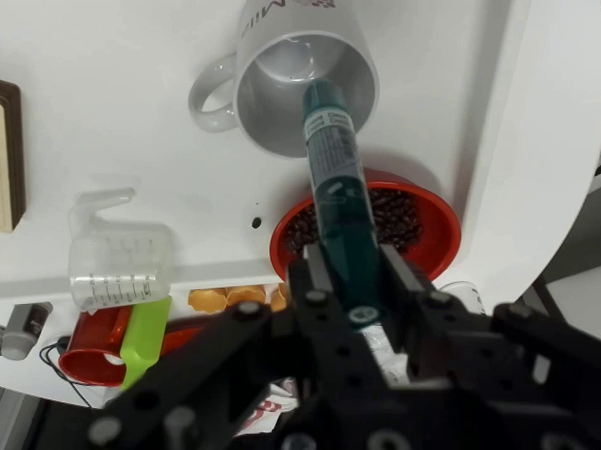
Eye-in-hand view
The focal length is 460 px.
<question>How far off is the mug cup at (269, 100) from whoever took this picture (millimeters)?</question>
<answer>About 316 millimeters</answer>
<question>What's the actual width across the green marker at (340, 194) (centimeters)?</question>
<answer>About 2.0 centimeters</answer>
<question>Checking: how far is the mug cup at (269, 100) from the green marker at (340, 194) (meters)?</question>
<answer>About 0.166 meters</answer>
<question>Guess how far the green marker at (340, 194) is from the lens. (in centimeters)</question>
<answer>About 17.0 centimeters</answer>
